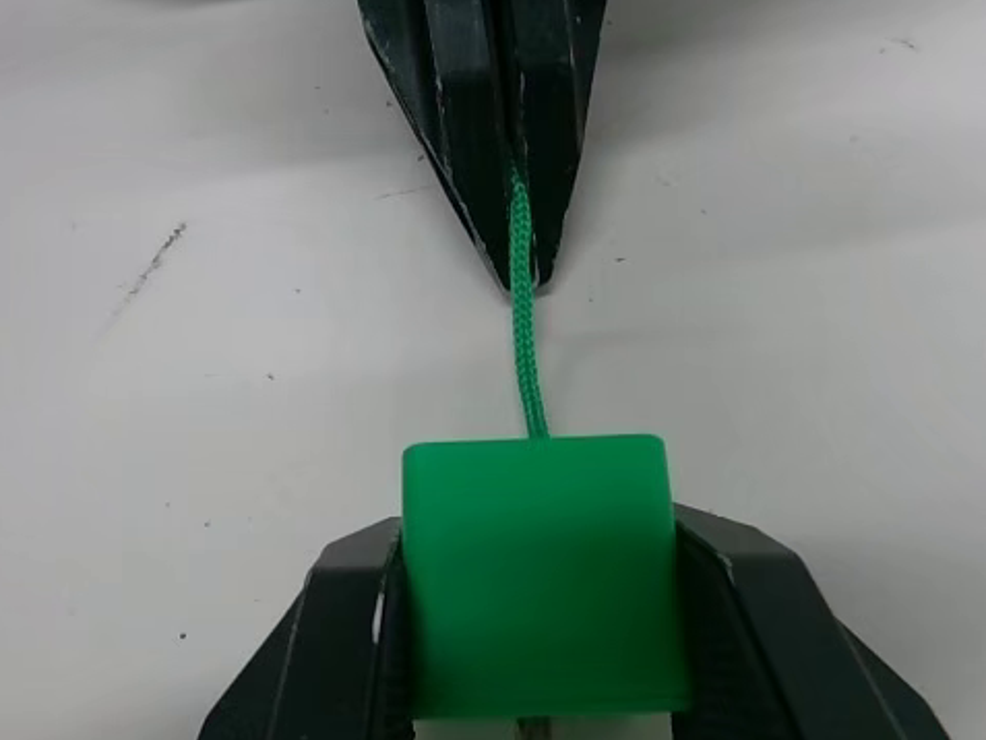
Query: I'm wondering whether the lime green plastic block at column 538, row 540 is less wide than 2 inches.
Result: Yes.
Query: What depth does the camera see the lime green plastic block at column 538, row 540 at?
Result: ~8 centimeters.
